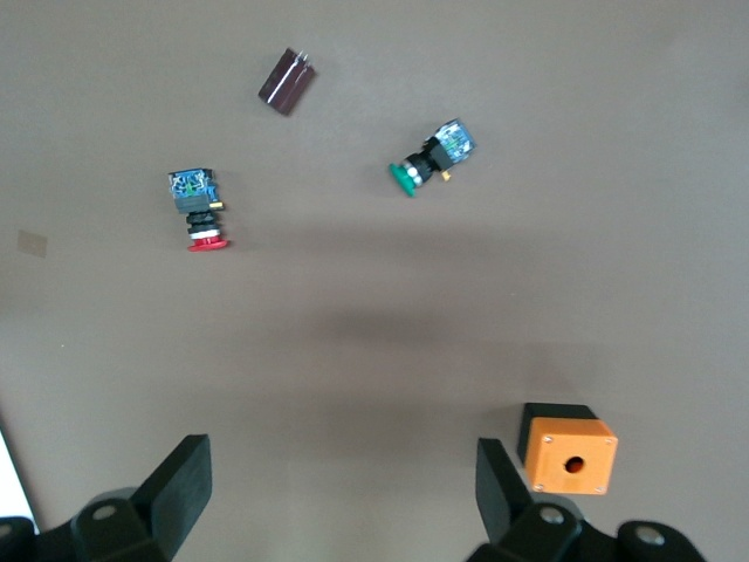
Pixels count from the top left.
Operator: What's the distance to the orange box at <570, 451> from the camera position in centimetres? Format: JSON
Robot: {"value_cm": 46.4}
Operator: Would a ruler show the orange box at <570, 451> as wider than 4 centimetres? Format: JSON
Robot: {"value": true}
